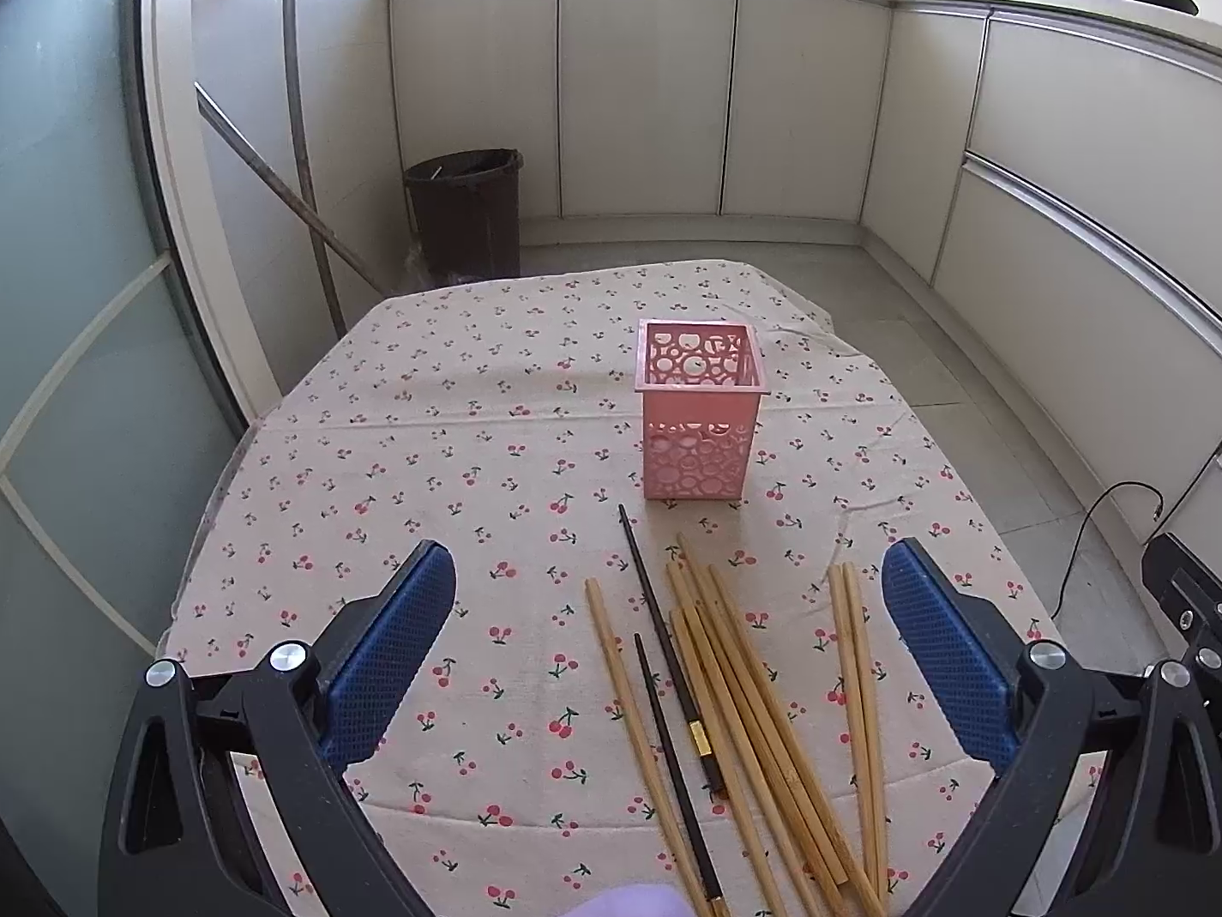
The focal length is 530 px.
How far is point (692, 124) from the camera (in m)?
1.140
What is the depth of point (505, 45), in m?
0.949
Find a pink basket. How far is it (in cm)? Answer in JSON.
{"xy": [702, 387], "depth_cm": 29.7}
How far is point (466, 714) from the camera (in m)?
0.234
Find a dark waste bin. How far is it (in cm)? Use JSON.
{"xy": [464, 197], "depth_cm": 90.7}
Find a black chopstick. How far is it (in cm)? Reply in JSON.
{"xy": [664, 639], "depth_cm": 27.8}
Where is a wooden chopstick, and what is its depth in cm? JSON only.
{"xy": [635, 727], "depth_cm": 23.7}
